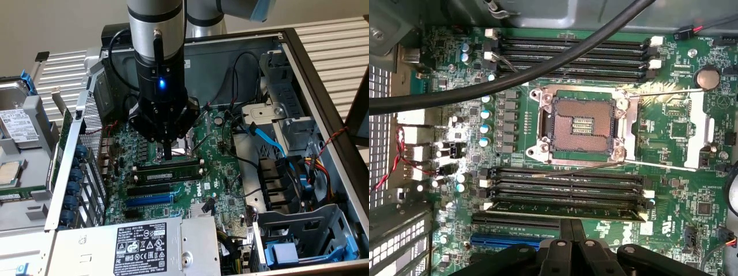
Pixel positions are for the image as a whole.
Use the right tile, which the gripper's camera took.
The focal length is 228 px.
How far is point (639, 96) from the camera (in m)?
0.200
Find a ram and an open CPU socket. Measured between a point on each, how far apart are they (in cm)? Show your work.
Ram: at (565, 209), depth ≈ 20.9 cm
Open CPU socket: at (585, 123), depth ≈ 21.7 cm
Difference across the image ≈ 8.1 cm
Depth difference = 21.7 - 20.9 = 0.8 cm
Straight-line distance = √(difference across the image² + depth difference²) = √(8.1² + 0.8²) = 8.1 cm
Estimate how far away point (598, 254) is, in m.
0.094
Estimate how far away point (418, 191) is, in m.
0.224
